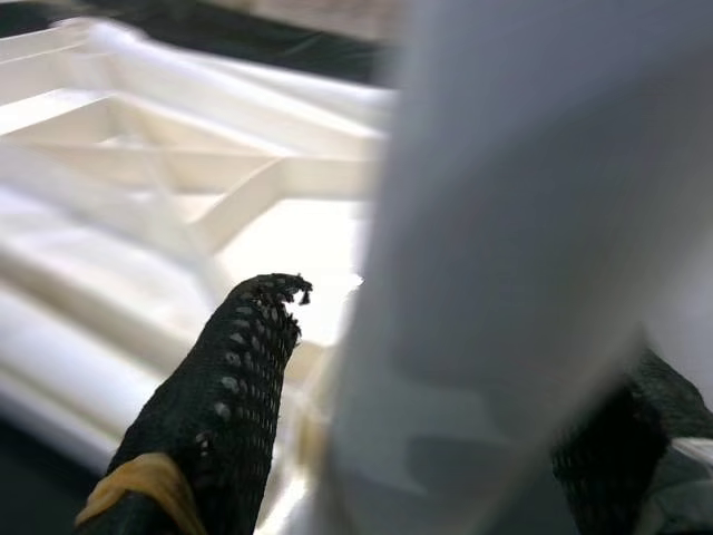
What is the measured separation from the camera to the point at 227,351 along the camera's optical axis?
0.220ft

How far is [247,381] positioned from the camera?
65 millimetres

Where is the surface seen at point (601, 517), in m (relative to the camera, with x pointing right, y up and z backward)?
(0.035, -0.036, -0.064)

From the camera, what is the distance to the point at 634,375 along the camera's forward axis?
6.3 cm

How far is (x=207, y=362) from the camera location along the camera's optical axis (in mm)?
65

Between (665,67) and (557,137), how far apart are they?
1.1 cm

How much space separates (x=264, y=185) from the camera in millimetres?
318

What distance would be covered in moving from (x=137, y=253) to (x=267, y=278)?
0.197m

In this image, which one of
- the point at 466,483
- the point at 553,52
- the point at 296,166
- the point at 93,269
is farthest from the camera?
the point at 296,166

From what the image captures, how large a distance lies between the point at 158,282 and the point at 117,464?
0.665 feet

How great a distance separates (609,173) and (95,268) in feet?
0.850

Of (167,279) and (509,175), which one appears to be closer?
(509,175)

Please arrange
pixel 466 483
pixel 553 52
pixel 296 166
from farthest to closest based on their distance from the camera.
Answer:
1. pixel 296 166
2. pixel 466 483
3. pixel 553 52

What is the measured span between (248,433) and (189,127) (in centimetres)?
36.3

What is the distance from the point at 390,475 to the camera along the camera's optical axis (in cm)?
7.1

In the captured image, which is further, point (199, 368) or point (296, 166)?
point (296, 166)

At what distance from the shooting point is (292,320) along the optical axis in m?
0.085

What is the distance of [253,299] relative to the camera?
0.082 metres

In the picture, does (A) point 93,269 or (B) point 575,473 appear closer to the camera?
(B) point 575,473

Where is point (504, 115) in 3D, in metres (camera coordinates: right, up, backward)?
(0.018, 0.017, -0.054)

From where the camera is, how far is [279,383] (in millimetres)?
76

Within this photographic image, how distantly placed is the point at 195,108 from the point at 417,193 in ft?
1.213

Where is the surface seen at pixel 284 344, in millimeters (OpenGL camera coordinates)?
(-13, -15, -80)
